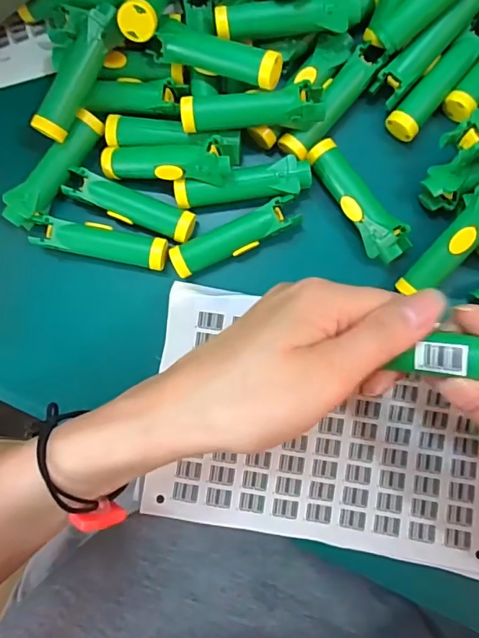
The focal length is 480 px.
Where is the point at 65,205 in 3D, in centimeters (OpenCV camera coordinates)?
(-11.2, -7.3, 30.4)

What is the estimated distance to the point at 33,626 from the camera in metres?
0.25

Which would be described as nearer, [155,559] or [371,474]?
[371,474]

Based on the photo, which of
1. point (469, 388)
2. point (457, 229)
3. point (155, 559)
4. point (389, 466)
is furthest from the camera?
point (155, 559)

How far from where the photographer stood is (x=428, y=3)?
0.25 metres

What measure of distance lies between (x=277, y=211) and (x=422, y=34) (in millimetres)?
129

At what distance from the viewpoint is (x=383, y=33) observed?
264 millimetres

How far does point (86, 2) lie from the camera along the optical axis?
0.919 feet

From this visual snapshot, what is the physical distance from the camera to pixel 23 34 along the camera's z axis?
0.30 meters

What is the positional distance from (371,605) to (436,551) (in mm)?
118

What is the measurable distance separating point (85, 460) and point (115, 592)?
5.93 inches

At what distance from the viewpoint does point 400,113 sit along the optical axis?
0.28 metres

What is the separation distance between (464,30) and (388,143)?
7.3 cm

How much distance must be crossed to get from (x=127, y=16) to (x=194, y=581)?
0.35m

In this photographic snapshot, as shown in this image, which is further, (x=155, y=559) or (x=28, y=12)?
(x=155, y=559)

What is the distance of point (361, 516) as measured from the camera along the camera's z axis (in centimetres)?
29.0

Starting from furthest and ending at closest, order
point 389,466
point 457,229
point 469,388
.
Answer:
point 389,466
point 457,229
point 469,388

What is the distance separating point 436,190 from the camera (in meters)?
0.27

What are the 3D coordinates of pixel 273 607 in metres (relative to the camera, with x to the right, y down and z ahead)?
(0.023, 0.197, 0.339)

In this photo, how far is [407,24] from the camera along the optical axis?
0.852 feet

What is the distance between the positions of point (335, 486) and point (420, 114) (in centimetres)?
22.8

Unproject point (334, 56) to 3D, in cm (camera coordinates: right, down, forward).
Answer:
(5.6, -15.6, 27.7)

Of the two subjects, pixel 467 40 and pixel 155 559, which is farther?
pixel 155 559
